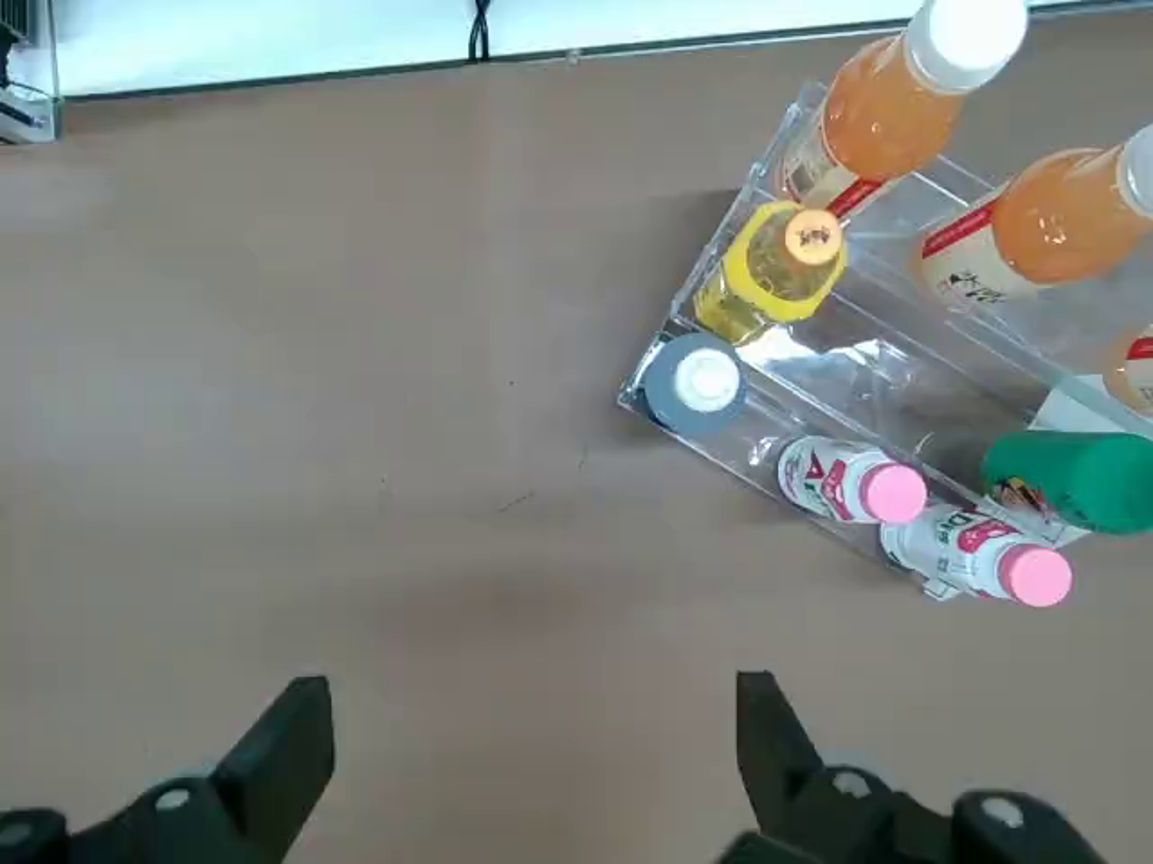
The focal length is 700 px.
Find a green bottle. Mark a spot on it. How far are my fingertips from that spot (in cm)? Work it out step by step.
Where the fingertips would meet: at (540, 679), depth ≈ 15.6 cm
Green bottle: at (1087, 477), depth ≈ 43.4 cm
Forward = object depth − fingertip depth = 43.4 − 15.6 = 27.8 cm
Right of the fingertips ≈ 32.8 cm
Down from the fingertips ≈ -2.8 cm
Total distance = √(forward² + right² + down²) = √(27.8² + 32.8² + (-2.8)²) = 43.1 cm
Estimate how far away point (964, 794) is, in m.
0.65
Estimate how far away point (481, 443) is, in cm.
66.2
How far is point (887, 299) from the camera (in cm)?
58.8
